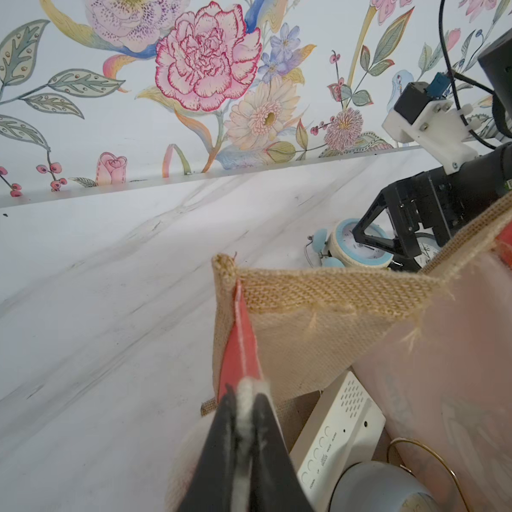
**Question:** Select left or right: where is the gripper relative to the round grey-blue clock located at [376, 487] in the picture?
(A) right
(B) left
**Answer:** (B) left

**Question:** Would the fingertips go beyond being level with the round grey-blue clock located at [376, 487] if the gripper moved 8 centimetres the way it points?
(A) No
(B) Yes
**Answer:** (B) Yes

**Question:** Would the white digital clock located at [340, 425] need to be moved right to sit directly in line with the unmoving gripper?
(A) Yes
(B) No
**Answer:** (B) No

